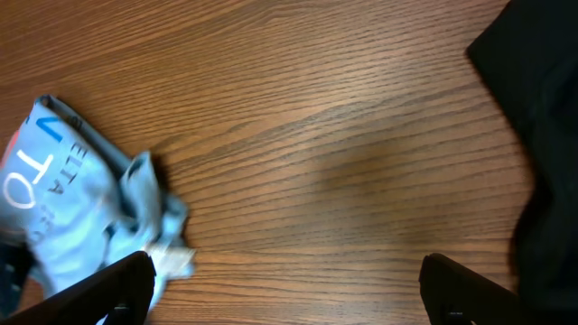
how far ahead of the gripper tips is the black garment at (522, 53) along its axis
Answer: 6 in
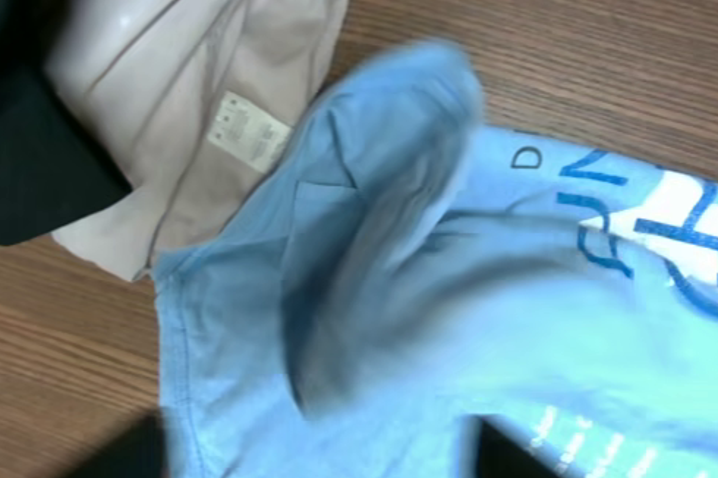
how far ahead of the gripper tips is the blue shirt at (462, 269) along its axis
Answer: 6 in
